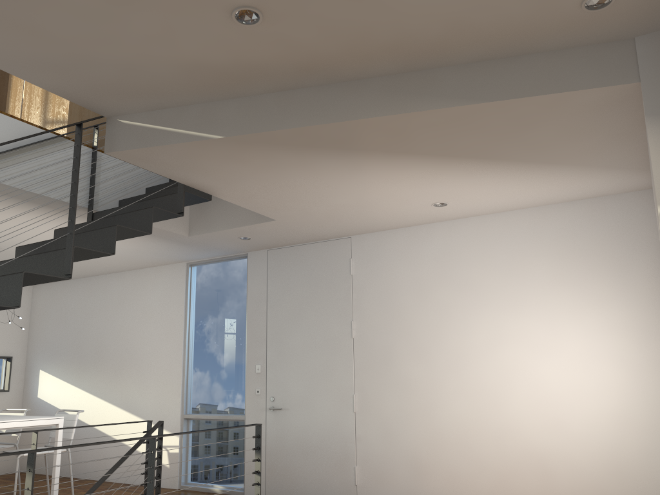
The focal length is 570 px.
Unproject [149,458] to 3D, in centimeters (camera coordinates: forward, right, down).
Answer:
(306, -97, 105)

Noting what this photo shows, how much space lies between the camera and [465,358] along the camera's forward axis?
422 centimetres

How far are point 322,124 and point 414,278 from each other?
2.07 m

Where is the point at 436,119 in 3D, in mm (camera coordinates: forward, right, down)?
(2724, 509, -681)

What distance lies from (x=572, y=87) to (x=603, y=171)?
117cm

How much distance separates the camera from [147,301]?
19.8 ft

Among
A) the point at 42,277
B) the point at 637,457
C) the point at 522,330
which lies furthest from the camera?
the point at 522,330

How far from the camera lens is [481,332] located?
165 inches

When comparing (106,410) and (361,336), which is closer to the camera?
(361,336)

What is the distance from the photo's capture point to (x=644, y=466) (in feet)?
11.6

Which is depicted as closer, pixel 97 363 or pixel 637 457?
pixel 637 457

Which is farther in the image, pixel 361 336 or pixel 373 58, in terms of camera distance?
pixel 361 336

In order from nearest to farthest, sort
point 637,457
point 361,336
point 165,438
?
1. point 637,457
2. point 361,336
3. point 165,438

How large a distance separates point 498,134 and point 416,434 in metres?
2.42

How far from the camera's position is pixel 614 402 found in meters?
3.69

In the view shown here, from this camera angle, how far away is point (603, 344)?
377 cm

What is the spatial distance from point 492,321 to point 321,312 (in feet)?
4.78

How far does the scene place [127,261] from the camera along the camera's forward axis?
5778 millimetres

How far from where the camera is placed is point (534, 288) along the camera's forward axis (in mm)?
4056

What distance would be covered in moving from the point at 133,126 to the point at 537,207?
2.79 metres

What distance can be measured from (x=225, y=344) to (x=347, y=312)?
1.40 m

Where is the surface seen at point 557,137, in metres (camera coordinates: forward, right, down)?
(2.95, 1.18, -0.64)

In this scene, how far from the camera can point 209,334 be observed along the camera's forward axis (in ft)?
18.4
